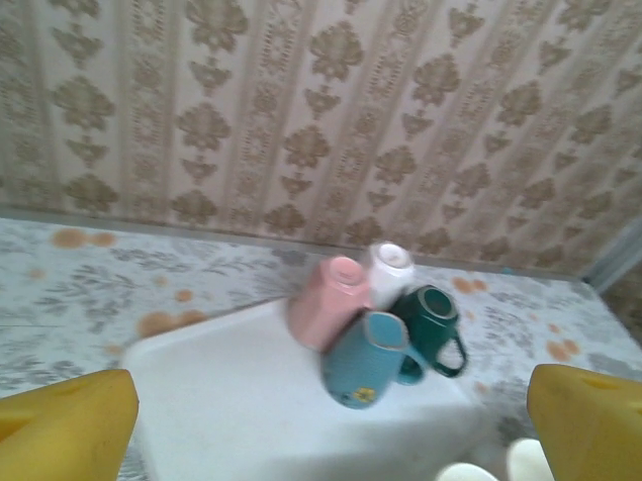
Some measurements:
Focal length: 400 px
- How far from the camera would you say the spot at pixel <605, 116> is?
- 59.5 centimeters.
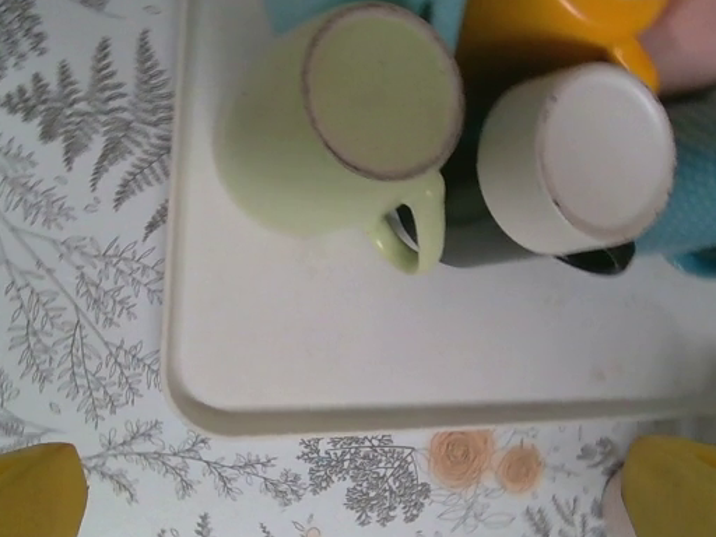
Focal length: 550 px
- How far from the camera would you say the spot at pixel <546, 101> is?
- 19.7 centimeters.
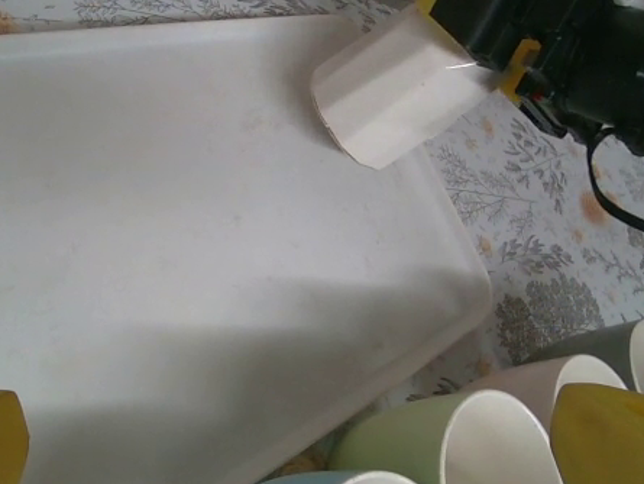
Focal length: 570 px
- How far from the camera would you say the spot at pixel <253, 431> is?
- 31.3 centimeters.
